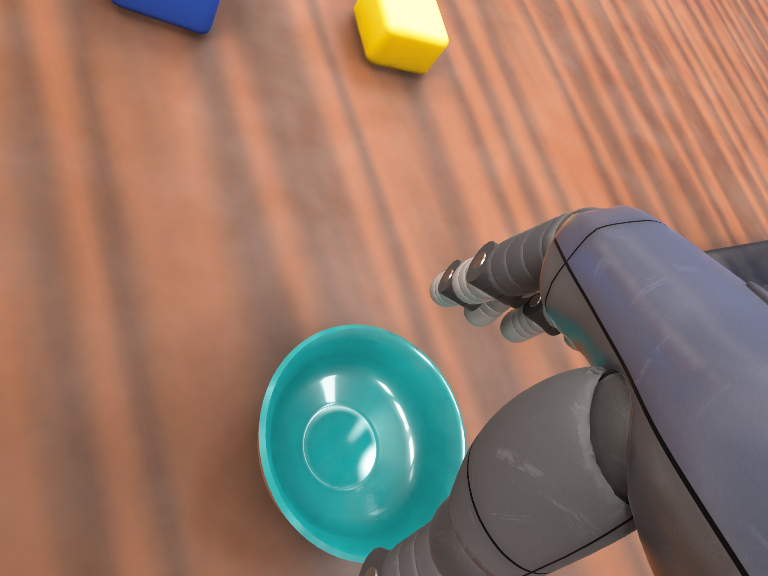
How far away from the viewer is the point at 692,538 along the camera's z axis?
0.069m

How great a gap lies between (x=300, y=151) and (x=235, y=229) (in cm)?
6.4

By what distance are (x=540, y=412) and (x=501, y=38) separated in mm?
418

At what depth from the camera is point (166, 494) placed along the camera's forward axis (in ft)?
0.680

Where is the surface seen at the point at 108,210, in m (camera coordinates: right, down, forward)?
(-0.117, -0.033, 0.238)

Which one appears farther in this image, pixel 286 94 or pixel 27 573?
pixel 286 94

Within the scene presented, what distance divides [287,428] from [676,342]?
17.2 centimetres

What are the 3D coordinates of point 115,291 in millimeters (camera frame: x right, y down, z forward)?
(-109, 1, 226)

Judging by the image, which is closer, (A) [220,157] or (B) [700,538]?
(B) [700,538]

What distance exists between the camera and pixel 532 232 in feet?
0.509

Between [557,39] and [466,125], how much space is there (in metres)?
0.182

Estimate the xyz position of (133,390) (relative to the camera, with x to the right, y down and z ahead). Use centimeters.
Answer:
(-9.7, 4.0, 21.5)

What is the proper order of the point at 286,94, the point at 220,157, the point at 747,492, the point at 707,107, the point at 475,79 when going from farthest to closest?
the point at 707,107
the point at 475,79
the point at 286,94
the point at 220,157
the point at 747,492

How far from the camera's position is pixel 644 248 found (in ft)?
0.361

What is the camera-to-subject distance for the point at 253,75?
30.6 cm

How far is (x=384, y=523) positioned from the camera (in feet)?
0.741

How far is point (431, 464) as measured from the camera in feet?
0.790

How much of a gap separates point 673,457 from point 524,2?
1.645 feet

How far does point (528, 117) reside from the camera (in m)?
0.421

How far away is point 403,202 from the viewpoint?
0.324m

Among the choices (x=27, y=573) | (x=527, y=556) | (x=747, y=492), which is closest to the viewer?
(x=747, y=492)

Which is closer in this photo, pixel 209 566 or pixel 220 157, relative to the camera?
pixel 209 566

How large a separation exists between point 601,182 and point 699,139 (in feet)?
0.643
